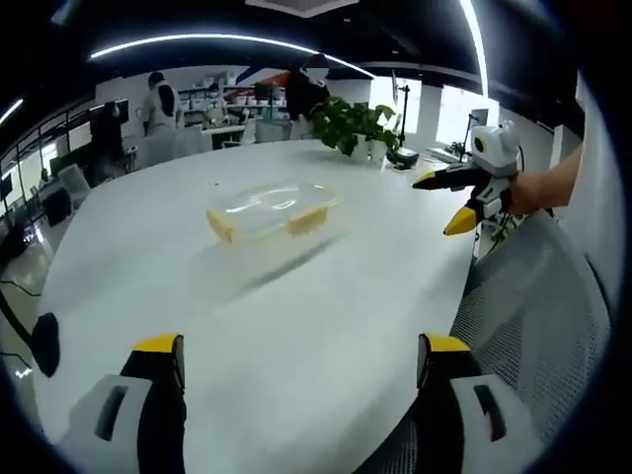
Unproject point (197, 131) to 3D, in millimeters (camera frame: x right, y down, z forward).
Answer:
(-879, -835, 1287)

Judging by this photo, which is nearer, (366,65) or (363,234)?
(363,234)

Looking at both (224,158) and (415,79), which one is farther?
(415,79)

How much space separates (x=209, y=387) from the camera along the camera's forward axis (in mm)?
135

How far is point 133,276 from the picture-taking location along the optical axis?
0.226m

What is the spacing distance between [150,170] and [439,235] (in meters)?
1.128

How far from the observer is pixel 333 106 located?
0.726 metres

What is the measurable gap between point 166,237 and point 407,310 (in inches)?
15.60

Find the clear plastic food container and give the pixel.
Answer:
[269, 210]

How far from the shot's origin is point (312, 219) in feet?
0.858

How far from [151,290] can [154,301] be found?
0.073 feet

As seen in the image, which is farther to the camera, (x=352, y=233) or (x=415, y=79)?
(x=415, y=79)

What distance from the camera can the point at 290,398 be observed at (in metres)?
0.139

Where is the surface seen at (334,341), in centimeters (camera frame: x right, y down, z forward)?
(2.2, 10.0, 19.0)

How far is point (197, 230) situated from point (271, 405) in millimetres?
306

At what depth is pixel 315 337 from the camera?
19.3 cm

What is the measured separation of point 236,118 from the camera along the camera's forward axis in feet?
11.716

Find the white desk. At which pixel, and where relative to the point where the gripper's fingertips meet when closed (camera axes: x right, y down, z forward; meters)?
(297, 327), offset (-0.012, 0.039, 0.077)

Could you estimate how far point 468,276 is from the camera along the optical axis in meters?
0.283
